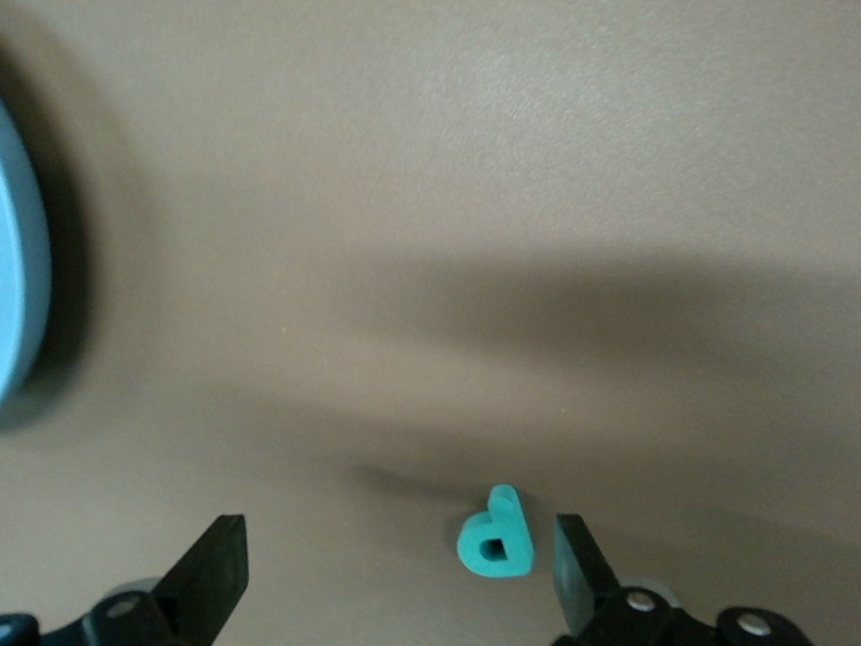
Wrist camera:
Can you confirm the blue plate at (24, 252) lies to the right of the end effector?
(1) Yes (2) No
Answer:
(2)
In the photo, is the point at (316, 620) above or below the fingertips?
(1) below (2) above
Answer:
(1)
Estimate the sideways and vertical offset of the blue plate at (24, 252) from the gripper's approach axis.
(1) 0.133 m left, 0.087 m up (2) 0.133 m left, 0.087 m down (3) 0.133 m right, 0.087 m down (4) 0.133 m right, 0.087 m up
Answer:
(1)
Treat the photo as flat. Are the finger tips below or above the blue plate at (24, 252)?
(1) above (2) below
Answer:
(2)
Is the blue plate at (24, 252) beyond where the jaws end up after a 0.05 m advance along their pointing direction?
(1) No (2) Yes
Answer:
(1)
